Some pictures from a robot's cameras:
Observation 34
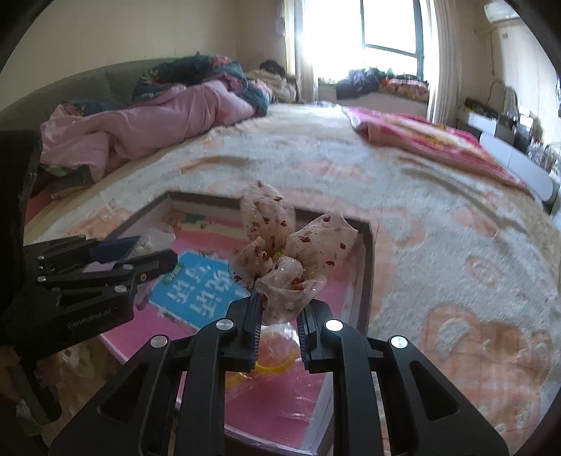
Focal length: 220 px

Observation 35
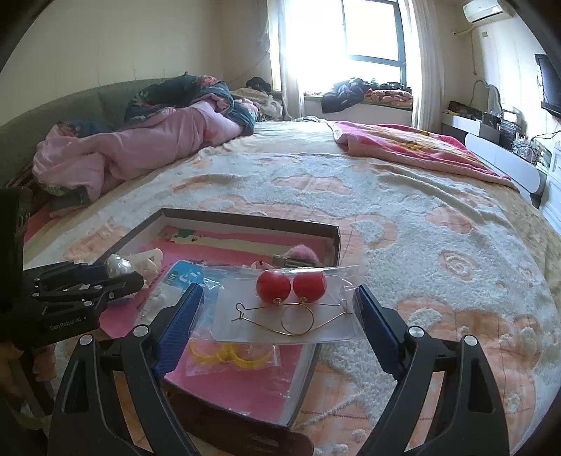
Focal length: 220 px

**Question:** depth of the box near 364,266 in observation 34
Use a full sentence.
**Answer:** The camera sees the box near 364,266 in observation 34 at a depth of 19.1 cm.

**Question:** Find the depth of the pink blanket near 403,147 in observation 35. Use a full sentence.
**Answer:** The camera sees the pink blanket near 403,147 in observation 35 at a depth of 62.2 cm.

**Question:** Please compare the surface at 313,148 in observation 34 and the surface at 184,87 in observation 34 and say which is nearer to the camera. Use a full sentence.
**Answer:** When the surface at 313,148 in observation 34 and the surface at 184,87 in observation 34 are compared by distance to the camera, the closer is the surface at 313,148 in observation 34.

